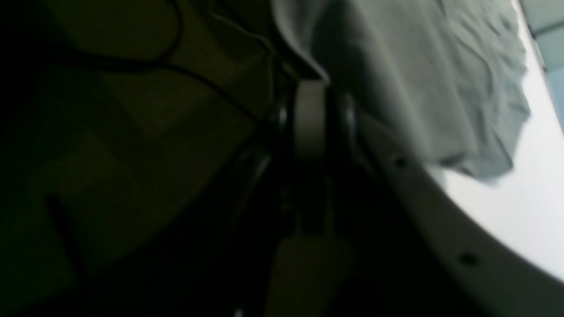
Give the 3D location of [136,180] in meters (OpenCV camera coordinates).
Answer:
(-0.299, 0.044, 0.795)

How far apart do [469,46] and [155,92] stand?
2.501 feet

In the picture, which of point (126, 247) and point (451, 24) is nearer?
point (451, 24)

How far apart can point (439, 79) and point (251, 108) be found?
2.951 feet

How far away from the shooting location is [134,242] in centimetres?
77.6

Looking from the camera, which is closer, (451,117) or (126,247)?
(451,117)

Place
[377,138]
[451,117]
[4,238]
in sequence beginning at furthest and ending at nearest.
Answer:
[4,238], [451,117], [377,138]

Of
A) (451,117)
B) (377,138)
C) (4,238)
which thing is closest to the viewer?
(377,138)

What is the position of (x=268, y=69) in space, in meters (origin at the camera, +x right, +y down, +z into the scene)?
(-0.039, -0.276, 1.123)

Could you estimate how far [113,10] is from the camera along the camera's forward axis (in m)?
0.826

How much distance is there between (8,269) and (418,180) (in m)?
0.750

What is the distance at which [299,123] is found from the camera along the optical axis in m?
0.100

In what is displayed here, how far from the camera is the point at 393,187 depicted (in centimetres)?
7.3

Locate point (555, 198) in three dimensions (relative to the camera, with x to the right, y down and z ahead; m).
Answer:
(0.345, 0.051, 0.431)

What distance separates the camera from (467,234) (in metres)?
0.061

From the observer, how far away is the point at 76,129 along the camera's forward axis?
2.409ft

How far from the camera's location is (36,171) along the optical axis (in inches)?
26.88

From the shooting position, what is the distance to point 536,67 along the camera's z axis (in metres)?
0.624

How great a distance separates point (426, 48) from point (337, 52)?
0.065m

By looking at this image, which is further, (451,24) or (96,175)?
(96,175)

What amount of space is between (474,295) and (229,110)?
3.177ft

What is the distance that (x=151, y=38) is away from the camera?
875 mm
